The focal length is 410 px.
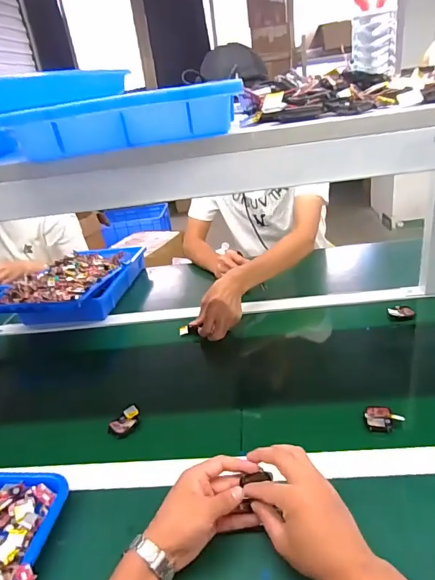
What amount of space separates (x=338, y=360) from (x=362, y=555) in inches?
37.43

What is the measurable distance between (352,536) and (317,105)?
402 mm

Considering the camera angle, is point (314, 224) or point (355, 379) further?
point (355, 379)

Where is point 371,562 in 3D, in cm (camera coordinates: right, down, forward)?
(13.6, 24.1, 36.3)

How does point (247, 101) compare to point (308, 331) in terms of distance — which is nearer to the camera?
point (247, 101)

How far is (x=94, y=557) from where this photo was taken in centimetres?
49.0

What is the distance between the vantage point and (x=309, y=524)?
38.0 centimetres

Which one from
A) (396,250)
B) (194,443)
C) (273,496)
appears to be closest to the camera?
(273,496)

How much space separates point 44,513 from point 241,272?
0.543 meters

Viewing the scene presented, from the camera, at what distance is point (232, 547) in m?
0.448

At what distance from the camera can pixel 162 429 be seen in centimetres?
61.5

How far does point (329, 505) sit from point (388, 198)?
8.663 ft

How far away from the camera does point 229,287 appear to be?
0.829 meters

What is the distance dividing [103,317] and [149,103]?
651 mm

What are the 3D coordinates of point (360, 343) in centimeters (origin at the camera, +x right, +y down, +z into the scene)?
(43.0, 16.2, 123.2)

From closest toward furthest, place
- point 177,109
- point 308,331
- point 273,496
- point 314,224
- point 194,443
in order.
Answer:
point 177,109 → point 273,496 → point 194,443 → point 314,224 → point 308,331

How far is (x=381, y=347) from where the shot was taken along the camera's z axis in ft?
3.891

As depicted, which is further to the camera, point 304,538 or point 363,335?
point 363,335

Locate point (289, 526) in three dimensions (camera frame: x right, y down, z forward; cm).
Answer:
(6.8, 22.3, 38.6)

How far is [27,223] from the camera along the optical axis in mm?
1246

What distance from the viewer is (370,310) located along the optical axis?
1.189 metres

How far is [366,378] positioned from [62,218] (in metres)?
1.052

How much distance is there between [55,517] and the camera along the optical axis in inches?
18.92
